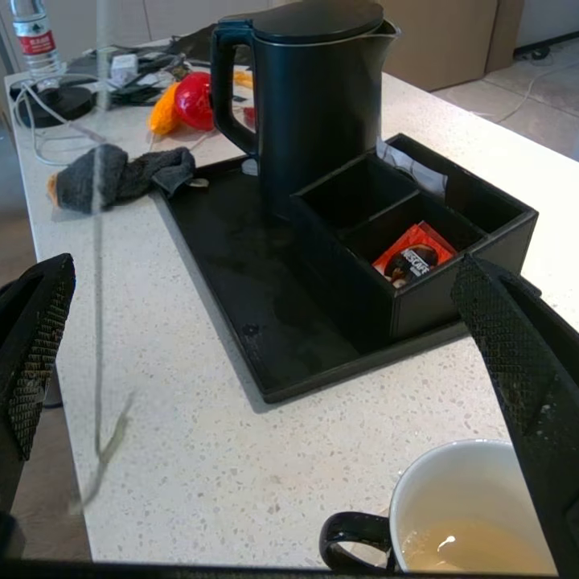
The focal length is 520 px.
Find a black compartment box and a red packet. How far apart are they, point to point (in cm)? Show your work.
Black compartment box: at (363, 203), depth ~ 50.0 cm
Red packet: at (420, 252), depth ~ 41.1 cm
Difference in the image plane ~ 5.8 cm
Depth difference = 50.0 - 41.1 = 8.9 cm
Distance = sqrt(difference in the image plane**2 + depth difference**2) = sqrt(5.8**2 + 8.9**2) = 10.6 cm
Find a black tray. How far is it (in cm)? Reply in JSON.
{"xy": [301, 355], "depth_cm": 41.2}
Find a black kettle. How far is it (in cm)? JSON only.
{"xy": [319, 41], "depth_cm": 43.4}
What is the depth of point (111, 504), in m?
0.342
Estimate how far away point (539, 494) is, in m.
0.086
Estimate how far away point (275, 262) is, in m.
0.510
